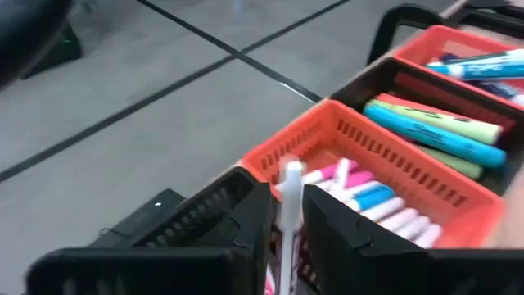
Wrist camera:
Which way the white-bodied marker seen at 397,220 moves to reach the blue marker seen at 476,152, left or right in the image: right.
In image terms, the vertical direction the blue marker seen at 476,152 must move to reach the white-bodied marker seen at 397,220 is down.
